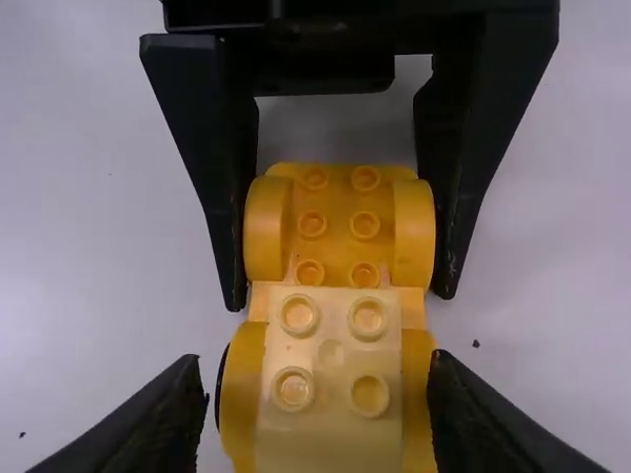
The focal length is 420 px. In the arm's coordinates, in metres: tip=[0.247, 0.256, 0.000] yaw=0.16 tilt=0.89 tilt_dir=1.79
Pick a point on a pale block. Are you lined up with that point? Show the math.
Pale block: pixel (332, 372)
Where the gripper would land if lowered straight down: (318, 378)
Error right in the picture ~ 0.003 m
Error up in the picture ~ 0.001 m
Picture right, in the arm's axes = (cos(yaw), sin(yaw)) = (cos(0.16), sin(0.16)) = (0.987, 0.159)
Picture up, in the arm's axes = (-sin(yaw), cos(yaw)) = (-0.159, 0.987)
Move = error right * picture right + error up * picture up = 0.003 * (0.987, 0.159) + 0.001 * (-0.159, 0.987) = (0.003, 0.001) m
Goal = tip + move = (0.247, 0.256) + (0.003, 0.001) = (0.250, 0.257) m
Length of the move = sqrt(0.003**2 + 0.001**2) = 0.003 m
Lined up (within 0.02 m)? 0.003 < 0.02, so yes
